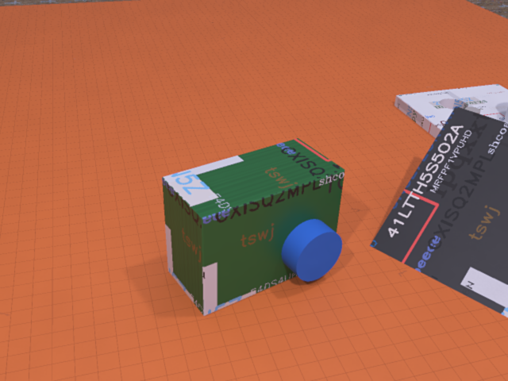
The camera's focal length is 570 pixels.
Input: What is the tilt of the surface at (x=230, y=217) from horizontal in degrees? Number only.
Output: 90
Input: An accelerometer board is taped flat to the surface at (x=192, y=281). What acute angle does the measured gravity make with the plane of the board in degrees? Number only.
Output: 0
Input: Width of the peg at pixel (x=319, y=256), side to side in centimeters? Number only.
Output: 2.7
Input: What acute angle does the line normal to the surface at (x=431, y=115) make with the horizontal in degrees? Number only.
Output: 89
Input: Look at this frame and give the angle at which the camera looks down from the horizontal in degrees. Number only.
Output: 33
